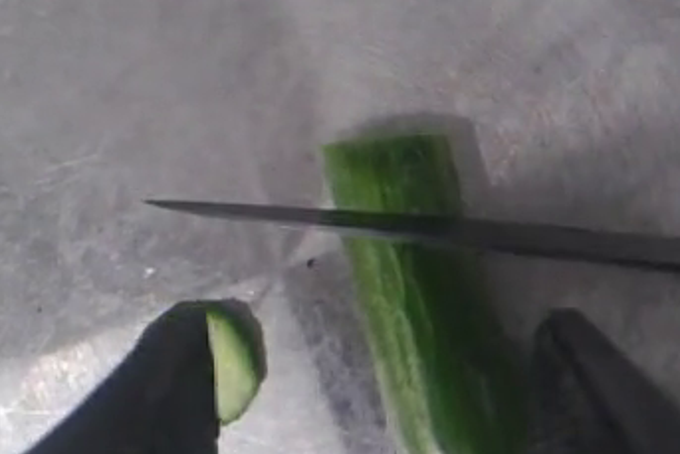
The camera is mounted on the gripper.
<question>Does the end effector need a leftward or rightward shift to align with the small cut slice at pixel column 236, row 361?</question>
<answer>left</answer>
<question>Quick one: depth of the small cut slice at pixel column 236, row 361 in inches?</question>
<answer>7.3</answer>
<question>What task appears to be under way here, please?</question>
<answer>It looks like a green vegetable is being cut with a knife.</answer>
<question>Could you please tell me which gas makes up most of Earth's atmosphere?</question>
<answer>Nitrogen.</answer>
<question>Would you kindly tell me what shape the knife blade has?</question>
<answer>It is long and narrow, tapering to a sharp point at the left.</answer>
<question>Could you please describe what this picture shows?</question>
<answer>A knife blade lies across a long green vegetable that looks like a cucumber, on a scuffed grey surface, with a small cut piece near one of the dark gripper fingers.</answer>
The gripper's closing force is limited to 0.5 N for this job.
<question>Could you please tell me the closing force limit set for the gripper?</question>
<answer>The closing force limit is 0.5 N.</answer>
